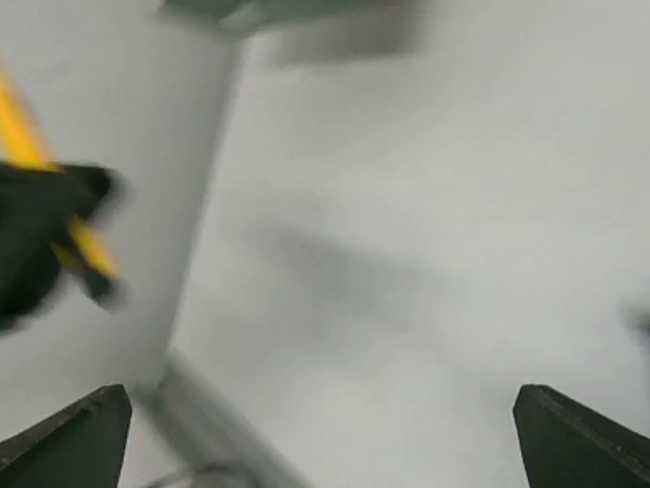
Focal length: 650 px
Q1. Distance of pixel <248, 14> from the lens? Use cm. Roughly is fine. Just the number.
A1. 47

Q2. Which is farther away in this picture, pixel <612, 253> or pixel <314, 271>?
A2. pixel <314, 271>

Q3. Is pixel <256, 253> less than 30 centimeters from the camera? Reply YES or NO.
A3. NO

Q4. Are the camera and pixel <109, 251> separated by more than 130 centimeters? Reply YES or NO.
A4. NO

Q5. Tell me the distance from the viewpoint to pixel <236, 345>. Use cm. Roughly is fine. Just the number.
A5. 61

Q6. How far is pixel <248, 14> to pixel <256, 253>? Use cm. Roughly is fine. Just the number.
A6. 22

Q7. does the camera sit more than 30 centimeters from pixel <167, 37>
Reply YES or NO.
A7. YES

